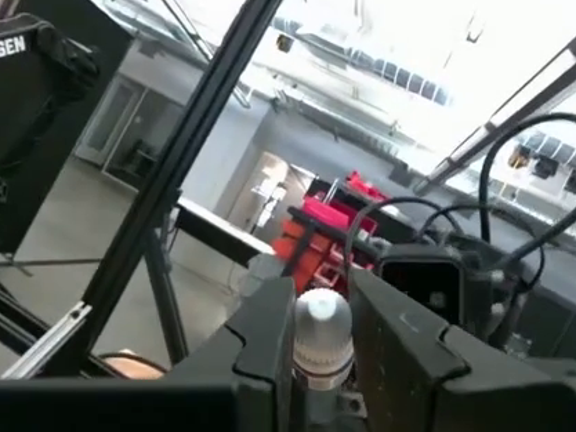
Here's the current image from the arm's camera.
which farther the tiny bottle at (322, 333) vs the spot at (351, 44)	spot at (351, 44)
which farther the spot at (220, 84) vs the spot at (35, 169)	spot at (35, 169)
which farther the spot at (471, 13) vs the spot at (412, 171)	spot at (412, 171)
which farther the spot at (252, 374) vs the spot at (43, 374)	spot at (43, 374)
